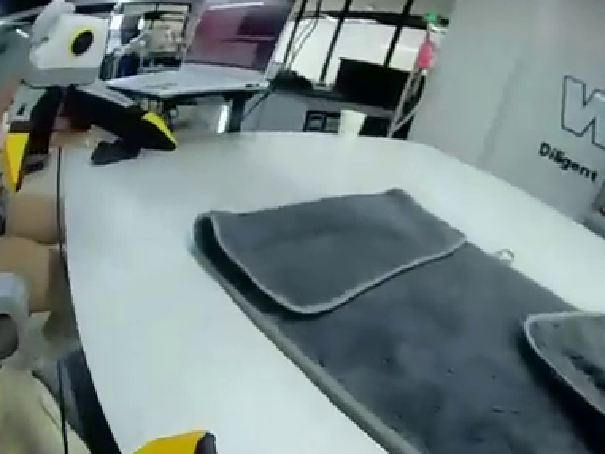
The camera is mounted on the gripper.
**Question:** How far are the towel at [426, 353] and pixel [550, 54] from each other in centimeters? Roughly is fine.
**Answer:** 290 cm.

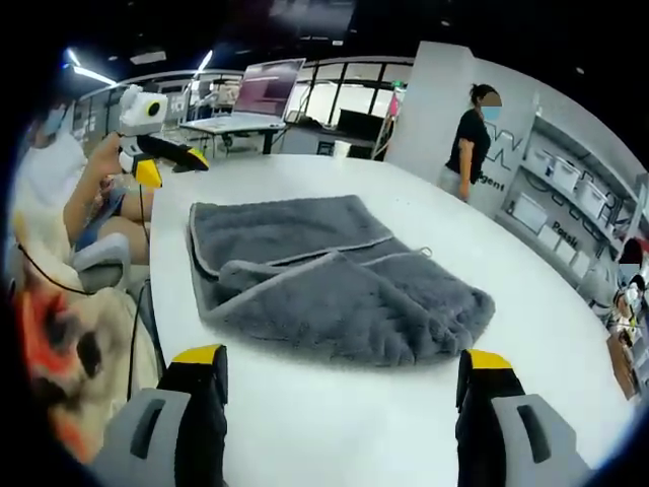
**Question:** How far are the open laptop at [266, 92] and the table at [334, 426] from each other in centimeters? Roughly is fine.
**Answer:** 86 cm.

